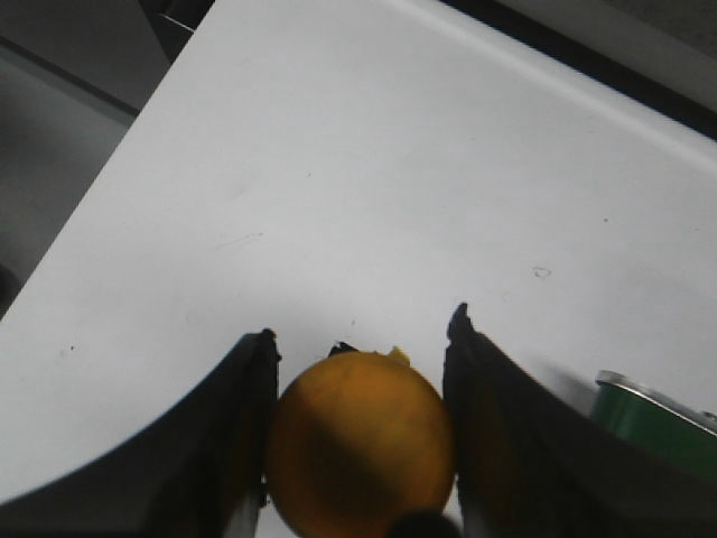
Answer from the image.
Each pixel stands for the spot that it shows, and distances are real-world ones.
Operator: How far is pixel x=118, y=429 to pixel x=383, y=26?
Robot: 25.6 centimetres
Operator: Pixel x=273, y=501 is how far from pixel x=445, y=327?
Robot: 18.4 centimetres
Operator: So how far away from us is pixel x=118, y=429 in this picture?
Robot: 26.5 centimetres
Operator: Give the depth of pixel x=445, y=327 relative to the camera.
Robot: 28.6 centimetres
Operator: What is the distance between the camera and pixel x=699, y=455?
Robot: 21.4 centimetres
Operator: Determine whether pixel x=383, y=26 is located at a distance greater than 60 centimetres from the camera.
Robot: nope
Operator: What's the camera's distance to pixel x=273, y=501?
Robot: 11.2 centimetres
